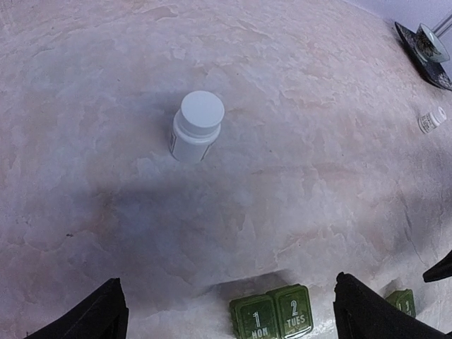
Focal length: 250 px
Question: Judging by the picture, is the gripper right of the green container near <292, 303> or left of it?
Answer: left

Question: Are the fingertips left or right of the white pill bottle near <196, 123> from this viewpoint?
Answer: right

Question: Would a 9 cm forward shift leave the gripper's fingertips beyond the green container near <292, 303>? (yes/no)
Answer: yes

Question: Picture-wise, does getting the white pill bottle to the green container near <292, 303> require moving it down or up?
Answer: down

